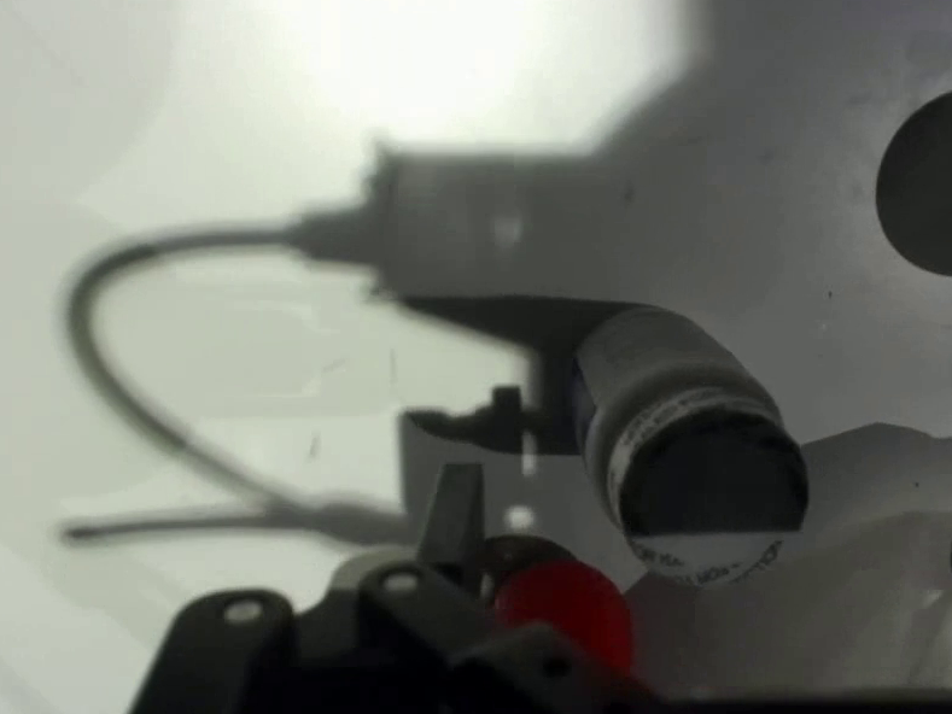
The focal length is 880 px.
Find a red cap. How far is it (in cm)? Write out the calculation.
Pixel: (560, 595)
Edges: (509, 579), (631, 629)
Size in the image = √((631 − 509)² + (629 − 579)²) = 132 px
Physical size ≈ 3.8 cm
Depth = focal length × physical size / size in the image = 880 × 3.8 / 132 = 25.3 cm
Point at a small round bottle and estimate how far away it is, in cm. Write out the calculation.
Pixel: (694, 466)
Edges: (597, 489), (771, 400)
Size in the image = √((771 − 597)² + (489 − 400)²) = 195 px
Physical size ≈ 4.2 cm
Depth = focal length × physical size / size in the image = 880 × 4.2 / 195 = 19.0 cm
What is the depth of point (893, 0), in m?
0.238
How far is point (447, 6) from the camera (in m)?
0.231
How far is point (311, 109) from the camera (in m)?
0.237
